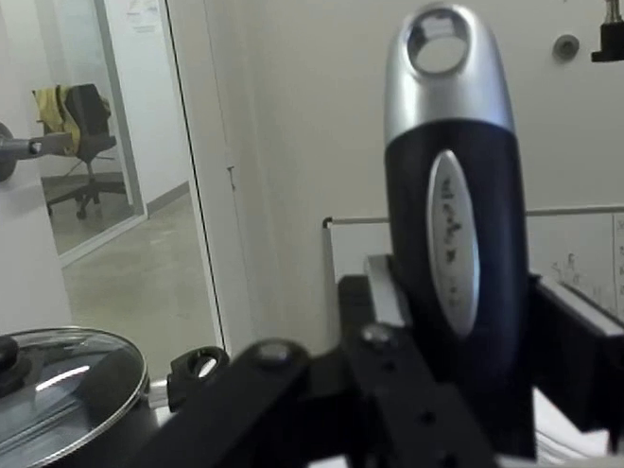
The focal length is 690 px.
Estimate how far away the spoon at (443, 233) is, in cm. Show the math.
Physical size ≈ 2.8 cm
Edge pixels: (392, 237), (524, 227)
Apparent size = √((524 − 392)² + (237 − 227)²) = 132 px
Distance from the camera = focal length × physical size / apparent size = 690 × 2.8 / 132 = 14.6 cm
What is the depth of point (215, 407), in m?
0.10
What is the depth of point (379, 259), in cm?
16.6
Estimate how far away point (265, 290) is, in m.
2.15
